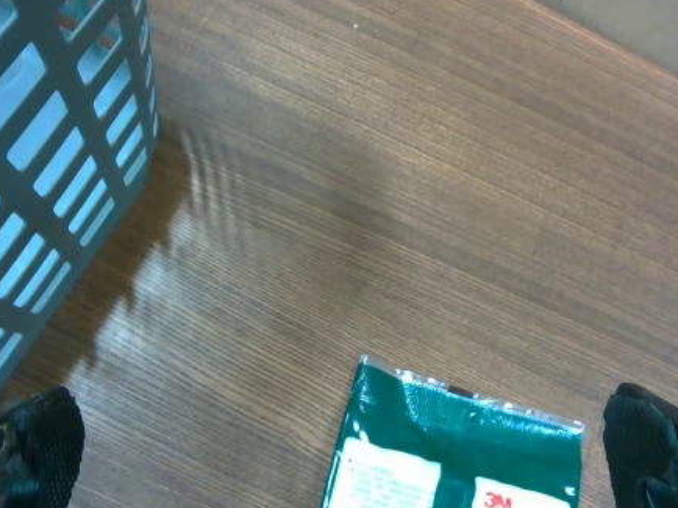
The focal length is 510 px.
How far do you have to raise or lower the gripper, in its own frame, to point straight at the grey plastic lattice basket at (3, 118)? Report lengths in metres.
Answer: Go 0.039 m up.
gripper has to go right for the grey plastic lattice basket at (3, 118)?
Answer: No
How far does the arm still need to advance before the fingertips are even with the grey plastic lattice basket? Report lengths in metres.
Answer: Estimated 0.073 m.
